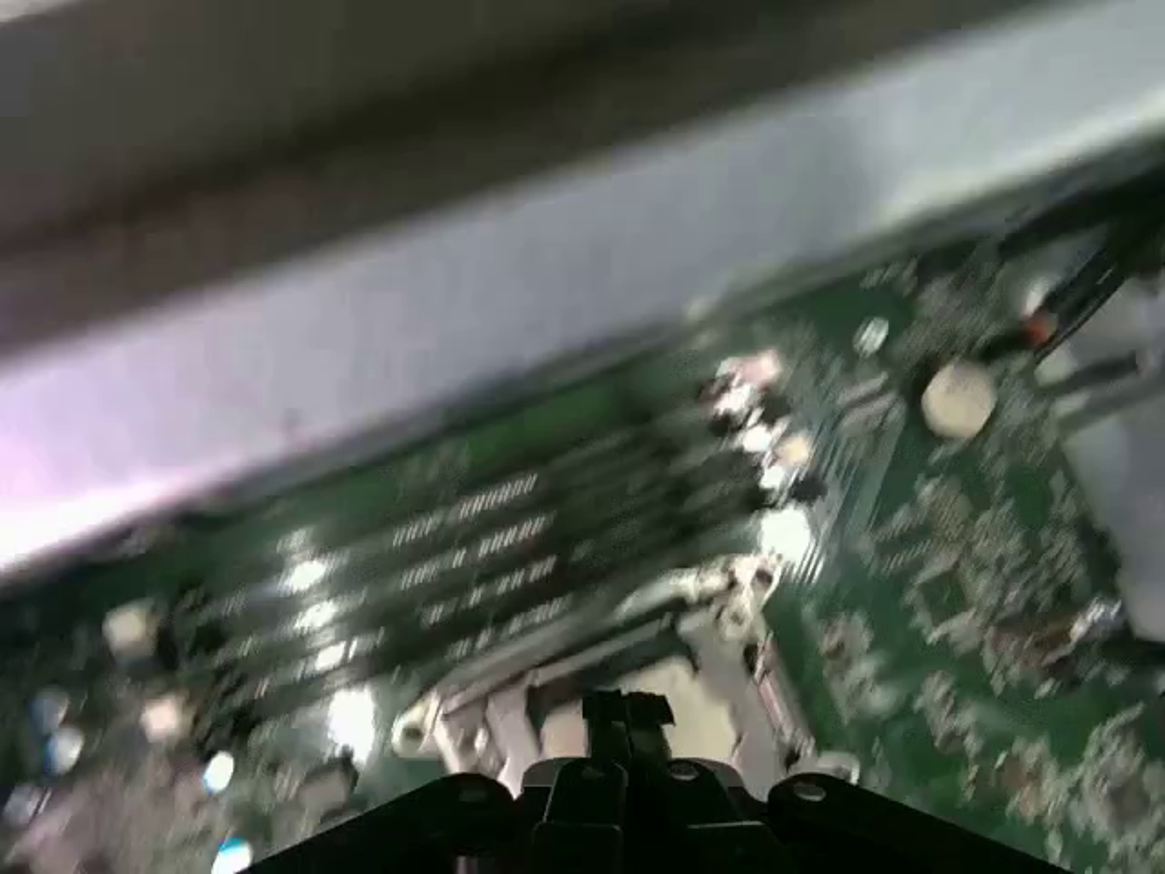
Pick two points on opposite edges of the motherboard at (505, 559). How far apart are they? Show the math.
Real size: about 26.4 cm
Endpoints: (88, 559), (1114, 559)
Size in the image = 1114 - 88 = 1026 px
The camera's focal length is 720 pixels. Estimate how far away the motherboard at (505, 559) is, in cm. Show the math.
Distance = focal length * real size / size in the image = 720 * 26.4 / 1026 = 18.5 cm
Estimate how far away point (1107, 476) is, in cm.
21.8
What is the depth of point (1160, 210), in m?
0.211
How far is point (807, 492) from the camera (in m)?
0.172
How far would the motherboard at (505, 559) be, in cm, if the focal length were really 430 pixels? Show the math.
Distance = focal length * real size / size in the image = 430 * 26.4 / 1026 = 11.1 cm
